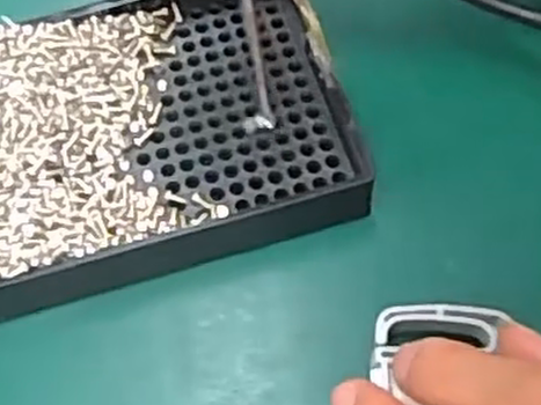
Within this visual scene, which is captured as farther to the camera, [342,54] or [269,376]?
[342,54]

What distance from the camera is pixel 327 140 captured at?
27.0cm

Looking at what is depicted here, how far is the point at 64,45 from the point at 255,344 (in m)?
0.112

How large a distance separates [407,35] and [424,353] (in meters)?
0.122

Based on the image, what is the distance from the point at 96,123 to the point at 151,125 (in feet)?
0.055

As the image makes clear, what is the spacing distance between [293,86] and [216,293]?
70mm

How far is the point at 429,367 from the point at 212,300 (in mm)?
77

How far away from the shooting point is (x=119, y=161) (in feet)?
0.870

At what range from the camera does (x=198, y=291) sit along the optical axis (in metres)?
0.263

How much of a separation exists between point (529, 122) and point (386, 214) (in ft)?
0.187

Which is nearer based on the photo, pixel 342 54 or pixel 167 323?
pixel 167 323

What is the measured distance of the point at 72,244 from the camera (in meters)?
0.245

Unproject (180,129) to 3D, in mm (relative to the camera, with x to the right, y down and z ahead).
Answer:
(-28, -23, 271)

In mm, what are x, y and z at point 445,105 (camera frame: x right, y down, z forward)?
(56, -31, 287)

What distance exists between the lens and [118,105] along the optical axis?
0.272m

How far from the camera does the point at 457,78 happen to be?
0.291m

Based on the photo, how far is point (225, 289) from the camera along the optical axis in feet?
0.865

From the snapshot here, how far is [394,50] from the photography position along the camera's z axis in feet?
0.957

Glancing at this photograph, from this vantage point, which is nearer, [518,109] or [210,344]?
[210,344]

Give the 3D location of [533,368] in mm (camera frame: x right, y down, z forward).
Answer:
(55, 35, 187)

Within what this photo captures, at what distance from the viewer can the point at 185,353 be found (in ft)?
0.832
